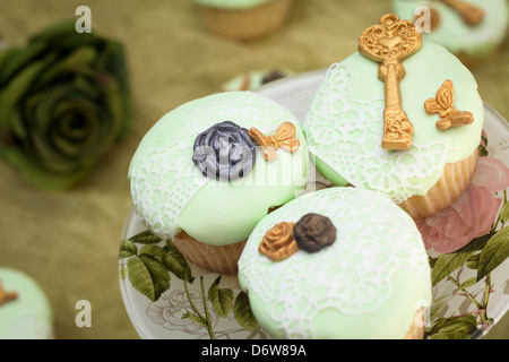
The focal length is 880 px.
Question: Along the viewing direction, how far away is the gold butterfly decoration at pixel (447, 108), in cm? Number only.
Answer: 32.5

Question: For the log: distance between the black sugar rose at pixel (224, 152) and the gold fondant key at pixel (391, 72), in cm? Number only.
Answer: 7.1

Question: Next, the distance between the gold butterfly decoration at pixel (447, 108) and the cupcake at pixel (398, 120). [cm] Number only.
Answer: 1.9

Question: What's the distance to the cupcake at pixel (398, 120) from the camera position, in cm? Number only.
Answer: 32.1

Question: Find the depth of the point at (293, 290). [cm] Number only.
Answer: 29.7

